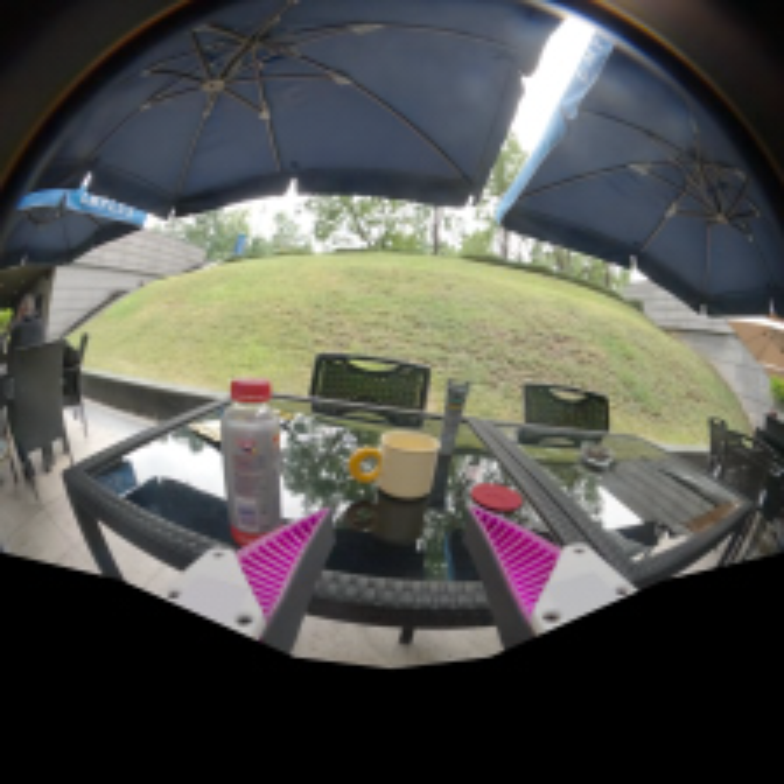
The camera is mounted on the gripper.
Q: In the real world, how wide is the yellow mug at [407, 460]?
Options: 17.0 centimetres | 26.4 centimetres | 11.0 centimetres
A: 11.0 centimetres
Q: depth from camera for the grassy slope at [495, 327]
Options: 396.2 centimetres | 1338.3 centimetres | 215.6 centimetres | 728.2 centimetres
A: 396.2 centimetres
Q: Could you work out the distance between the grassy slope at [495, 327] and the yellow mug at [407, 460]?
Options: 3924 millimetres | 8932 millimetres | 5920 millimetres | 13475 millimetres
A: 3924 millimetres
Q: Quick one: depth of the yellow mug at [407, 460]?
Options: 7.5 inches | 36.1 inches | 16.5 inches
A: 16.5 inches
